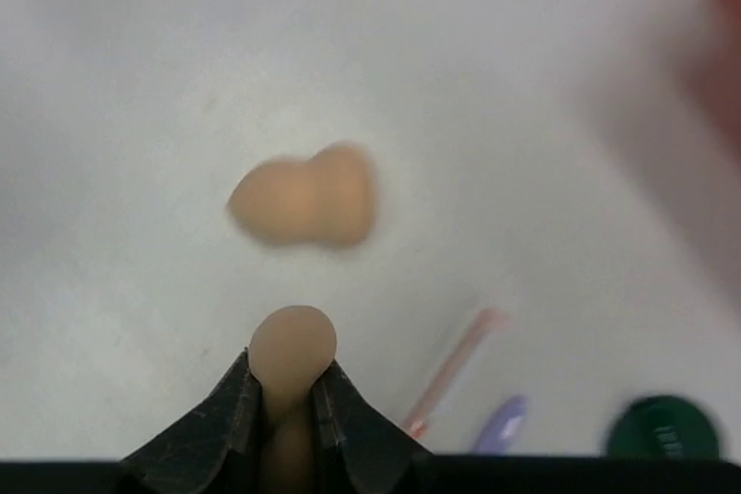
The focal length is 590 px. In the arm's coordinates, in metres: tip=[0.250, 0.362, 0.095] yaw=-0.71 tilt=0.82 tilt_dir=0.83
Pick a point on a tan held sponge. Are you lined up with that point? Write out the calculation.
Tan held sponge: pixel (292, 340)
Going straight down, the gripper lands at: (286, 364)
Error right in the image ≈ 0.001 m
Error up in the image ≈ 0.009 m
Image right, in the arm's axes = (cos(yaw), sin(yaw)) = (cos(-0.71), sin(-0.71)) = (0.758, -0.652)
Image up, in the arm's axes = (-sin(yaw), cos(yaw)) = (0.652, 0.758)
Move = error right × image right + error up × image up = 0.001 × (0.758, -0.652) + 0.009 × (0.652, 0.758) = (0.007, 0.006) m
Goal = tip + move = (0.250, 0.362) + (0.007, 0.006) = (0.257, 0.368) m
Length of the move = √(0.007² + 0.006²) = 0.009 m
Lined up (within 0.02 m)? 0.009 < 0.02, so yes
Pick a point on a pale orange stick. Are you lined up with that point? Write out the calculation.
Pale orange stick: pixel (455, 365)
Going straight down, the gripper lands at: (286, 364)
Error right in the image ≈ 0.072 m
Error up in the image ≈ -0.018 m
Image right, in the arm's axes = (cos(yaw), sin(yaw)) = (cos(-0.71), sin(-0.71)) = (0.758, -0.652)
Image up, in the arm's axes = (-sin(yaw), cos(yaw)) = (0.652, 0.758)
Move = error right × image right + error up × image up = 0.072 × (0.758, -0.652) + (-0.018) × (0.652, 0.758) = (0.043, -0.061) m
Goal = tip + move = (0.250, 0.362) + (0.043, -0.061) = (0.293, 0.301) m
Length of the move = √(0.043² + (-0.061)²) = 0.075 m
Lined up (within 0.02 m)? 0.075 ≥ 0.02, so no
